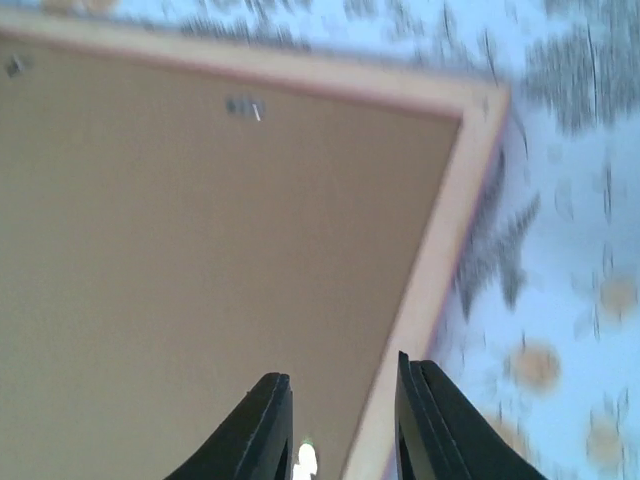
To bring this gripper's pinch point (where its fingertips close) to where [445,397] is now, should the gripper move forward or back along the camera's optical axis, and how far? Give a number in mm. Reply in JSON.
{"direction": "back", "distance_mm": 22}

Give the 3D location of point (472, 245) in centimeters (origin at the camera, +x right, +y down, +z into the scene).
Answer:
(6.9, 0.3, 19.2)

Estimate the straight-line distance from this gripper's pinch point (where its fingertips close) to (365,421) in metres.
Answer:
0.113

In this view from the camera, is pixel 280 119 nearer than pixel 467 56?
No

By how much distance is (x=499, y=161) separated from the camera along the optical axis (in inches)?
7.65

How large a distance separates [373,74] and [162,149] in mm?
134

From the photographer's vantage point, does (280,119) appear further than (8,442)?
No

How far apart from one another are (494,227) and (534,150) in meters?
0.039

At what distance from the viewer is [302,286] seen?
0.714 ft

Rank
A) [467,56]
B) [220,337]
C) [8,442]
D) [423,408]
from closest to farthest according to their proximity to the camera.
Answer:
1. [423,408]
2. [467,56]
3. [220,337]
4. [8,442]

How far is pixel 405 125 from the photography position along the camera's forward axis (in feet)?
0.698

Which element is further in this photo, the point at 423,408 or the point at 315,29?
the point at 315,29

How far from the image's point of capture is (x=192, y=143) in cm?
25.7

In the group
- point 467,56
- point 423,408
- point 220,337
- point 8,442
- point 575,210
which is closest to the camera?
point 423,408

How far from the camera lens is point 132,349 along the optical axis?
24.8cm

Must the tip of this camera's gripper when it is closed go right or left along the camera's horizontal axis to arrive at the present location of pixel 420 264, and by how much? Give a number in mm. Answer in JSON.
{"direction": "right", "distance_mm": 42}

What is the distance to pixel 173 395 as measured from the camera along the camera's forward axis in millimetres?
233

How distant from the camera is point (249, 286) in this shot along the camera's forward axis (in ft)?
0.749

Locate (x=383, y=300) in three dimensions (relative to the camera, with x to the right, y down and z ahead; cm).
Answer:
(3.0, 2.9, 20.2)

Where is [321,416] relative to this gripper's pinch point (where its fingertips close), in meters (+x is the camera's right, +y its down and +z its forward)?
(-0.004, 0.049, 0.108)

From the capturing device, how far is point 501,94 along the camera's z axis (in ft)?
0.652

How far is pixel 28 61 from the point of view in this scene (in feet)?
1.060

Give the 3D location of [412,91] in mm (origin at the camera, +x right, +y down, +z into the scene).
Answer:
(46, -74, 214)

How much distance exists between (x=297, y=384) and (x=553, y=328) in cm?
11.9

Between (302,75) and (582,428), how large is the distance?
8.44 inches

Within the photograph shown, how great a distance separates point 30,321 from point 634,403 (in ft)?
1.085

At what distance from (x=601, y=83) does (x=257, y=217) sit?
0.175 meters
